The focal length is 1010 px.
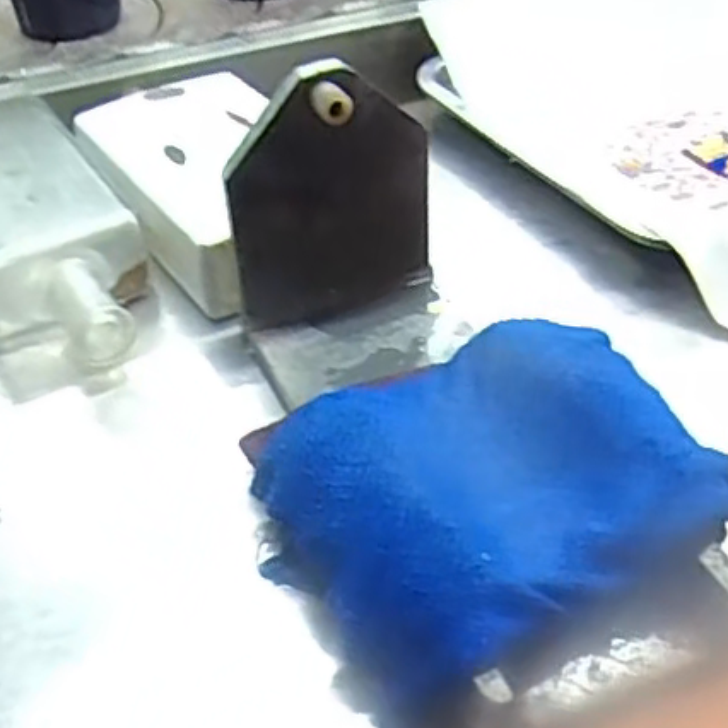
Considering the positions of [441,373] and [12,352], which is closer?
[441,373]

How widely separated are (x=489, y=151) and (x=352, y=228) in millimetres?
159

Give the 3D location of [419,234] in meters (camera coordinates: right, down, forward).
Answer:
(0.027, -0.063, 0.492)

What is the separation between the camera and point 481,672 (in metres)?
0.32

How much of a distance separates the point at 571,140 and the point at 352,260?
0.59m

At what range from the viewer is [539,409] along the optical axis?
39.1cm

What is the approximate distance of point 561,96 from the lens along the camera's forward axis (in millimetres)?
962

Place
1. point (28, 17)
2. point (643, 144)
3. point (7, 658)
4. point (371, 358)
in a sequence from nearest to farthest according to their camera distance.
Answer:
point (7, 658)
point (371, 358)
point (643, 144)
point (28, 17)

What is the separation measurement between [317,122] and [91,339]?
5.87 inches

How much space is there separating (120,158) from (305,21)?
9.58 inches

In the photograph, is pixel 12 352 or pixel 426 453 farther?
pixel 12 352

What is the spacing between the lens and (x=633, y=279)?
0.52 meters

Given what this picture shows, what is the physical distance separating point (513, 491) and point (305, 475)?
78 mm

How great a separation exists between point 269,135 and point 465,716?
258mm

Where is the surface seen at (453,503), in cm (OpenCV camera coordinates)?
(3.2, 5.0, 36.2)

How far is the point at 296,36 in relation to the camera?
721 mm

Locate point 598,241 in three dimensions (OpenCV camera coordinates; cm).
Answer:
(12.4, -6.4, 53.3)

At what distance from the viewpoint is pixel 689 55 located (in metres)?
0.87

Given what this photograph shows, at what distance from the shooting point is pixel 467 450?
1.295 feet

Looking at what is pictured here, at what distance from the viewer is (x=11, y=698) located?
0.36 metres

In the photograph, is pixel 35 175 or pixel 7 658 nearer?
pixel 7 658

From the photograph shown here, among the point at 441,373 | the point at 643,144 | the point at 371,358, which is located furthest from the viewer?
the point at 643,144

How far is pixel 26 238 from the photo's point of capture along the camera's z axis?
19.49 inches
